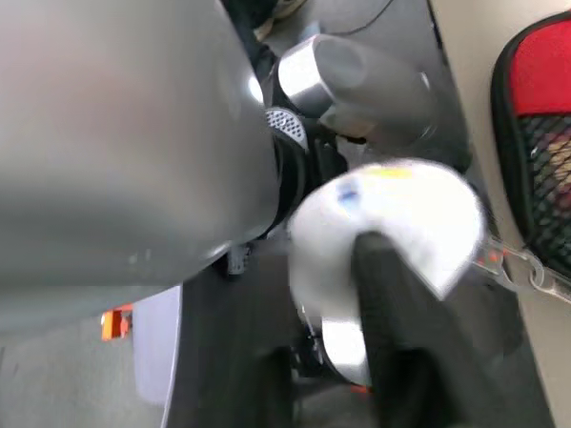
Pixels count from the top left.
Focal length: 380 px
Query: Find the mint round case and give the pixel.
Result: no mint round case in this image
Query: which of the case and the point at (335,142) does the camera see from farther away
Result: point at (335,142)
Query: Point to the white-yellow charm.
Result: (396,219)
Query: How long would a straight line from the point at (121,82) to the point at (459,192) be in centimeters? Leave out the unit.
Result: 9.0
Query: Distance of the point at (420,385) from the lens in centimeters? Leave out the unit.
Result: 6.1
